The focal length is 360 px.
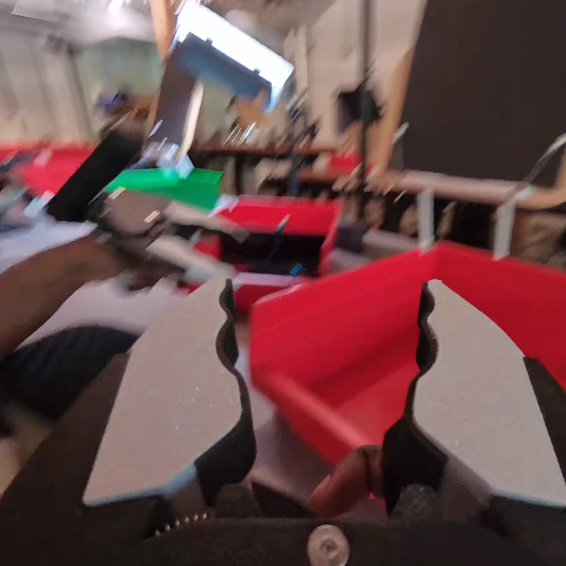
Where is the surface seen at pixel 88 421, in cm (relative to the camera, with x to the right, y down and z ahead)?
(-3.8, 2.8, 7.6)

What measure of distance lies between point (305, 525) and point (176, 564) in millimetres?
18

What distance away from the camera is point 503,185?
0.490 meters

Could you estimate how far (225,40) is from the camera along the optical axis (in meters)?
0.911

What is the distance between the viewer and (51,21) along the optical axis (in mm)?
5375

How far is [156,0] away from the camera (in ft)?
16.898

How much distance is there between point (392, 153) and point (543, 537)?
0.670m

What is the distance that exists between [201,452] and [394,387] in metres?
0.306

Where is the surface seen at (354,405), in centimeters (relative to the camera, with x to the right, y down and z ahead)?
(6.7, 11.4, 31.7)

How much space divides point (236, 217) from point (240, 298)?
0.948ft

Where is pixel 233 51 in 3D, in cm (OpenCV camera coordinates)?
(-11.1, -55.2, 92.1)

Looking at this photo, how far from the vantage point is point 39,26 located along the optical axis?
17.883 feet

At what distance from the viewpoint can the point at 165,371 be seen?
8.7 centimetres

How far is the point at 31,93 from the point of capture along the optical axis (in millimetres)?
5650

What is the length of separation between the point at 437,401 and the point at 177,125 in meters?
1.378

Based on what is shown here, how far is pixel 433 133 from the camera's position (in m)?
0.580

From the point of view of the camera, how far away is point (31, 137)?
5.532 m
